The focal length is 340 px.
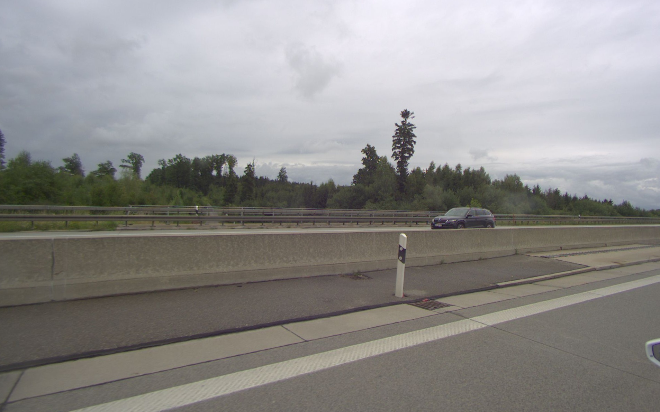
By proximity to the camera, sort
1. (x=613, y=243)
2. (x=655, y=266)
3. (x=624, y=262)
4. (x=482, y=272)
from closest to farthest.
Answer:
(x=482, y=272), (x=655, y=266), (x=624, y=262), (x=613, y=243)

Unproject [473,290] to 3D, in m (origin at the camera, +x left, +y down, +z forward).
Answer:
(-2.71, 1.54, 6.40)

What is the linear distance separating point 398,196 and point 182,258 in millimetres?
71139

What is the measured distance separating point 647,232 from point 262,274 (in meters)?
21.2

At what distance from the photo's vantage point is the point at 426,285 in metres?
6.48

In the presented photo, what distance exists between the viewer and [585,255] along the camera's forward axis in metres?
10.7

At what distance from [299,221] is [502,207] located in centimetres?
6013

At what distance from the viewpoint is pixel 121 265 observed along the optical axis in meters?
5.50

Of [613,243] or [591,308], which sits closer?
[591,308]

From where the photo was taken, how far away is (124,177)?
252ft

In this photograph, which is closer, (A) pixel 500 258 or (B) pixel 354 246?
(B) pixel 354 246

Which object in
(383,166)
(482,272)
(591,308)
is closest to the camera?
(591,308)

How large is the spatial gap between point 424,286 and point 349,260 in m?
1.86

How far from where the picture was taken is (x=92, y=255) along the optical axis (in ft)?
17.3

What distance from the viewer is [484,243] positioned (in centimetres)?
1048

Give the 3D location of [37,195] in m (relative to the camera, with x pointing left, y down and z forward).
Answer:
(29.25, -0.98, 34.35)

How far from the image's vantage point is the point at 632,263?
403 inches

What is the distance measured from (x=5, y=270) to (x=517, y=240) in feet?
41.7

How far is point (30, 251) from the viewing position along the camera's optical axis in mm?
4938

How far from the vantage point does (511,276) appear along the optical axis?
25.1 ft

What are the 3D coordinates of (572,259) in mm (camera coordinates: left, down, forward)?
(-7130, 1501, 9962)

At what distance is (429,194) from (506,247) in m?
57.0

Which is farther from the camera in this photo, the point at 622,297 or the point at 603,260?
the point at 603,260
